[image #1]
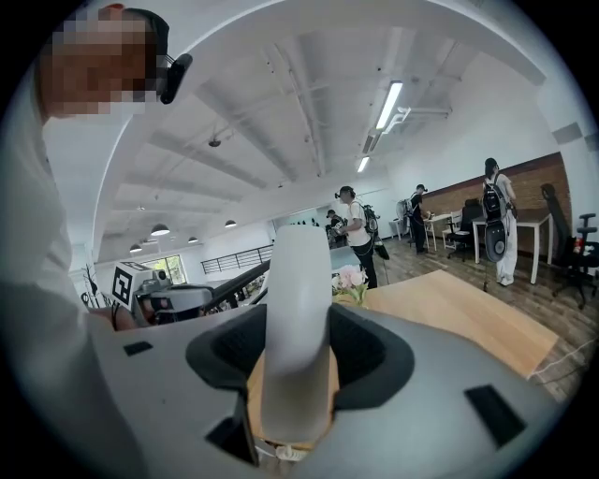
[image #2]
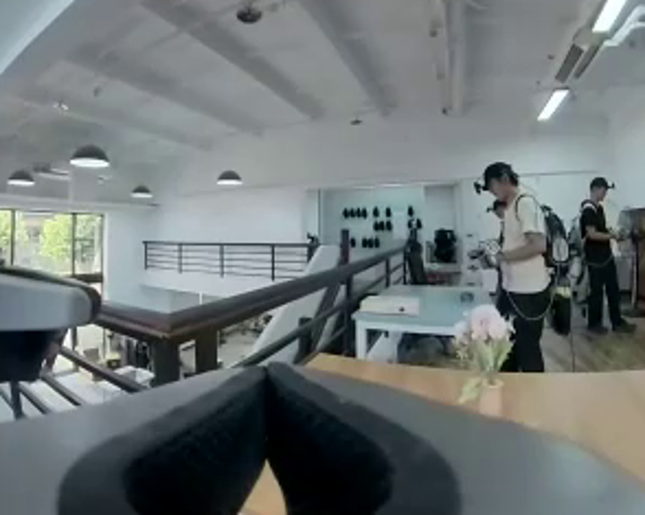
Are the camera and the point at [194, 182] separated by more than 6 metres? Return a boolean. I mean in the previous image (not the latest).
false
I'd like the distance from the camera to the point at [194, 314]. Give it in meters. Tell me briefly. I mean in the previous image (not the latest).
Depth: 0.21 metres.
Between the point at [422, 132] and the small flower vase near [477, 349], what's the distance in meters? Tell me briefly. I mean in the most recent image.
It comes to 5.98 metres.
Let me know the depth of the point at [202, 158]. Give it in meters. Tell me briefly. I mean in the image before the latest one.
Roughly 2.99 metres.
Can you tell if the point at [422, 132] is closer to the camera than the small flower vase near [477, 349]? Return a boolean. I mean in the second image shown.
false
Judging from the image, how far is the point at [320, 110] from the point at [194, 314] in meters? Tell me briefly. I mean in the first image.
They're about 3.48 metres apart.
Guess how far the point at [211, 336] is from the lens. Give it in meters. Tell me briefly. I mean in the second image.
0.93 metres or so.
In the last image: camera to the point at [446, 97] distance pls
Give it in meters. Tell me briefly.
It's roughly 5.07 metres from the lens.
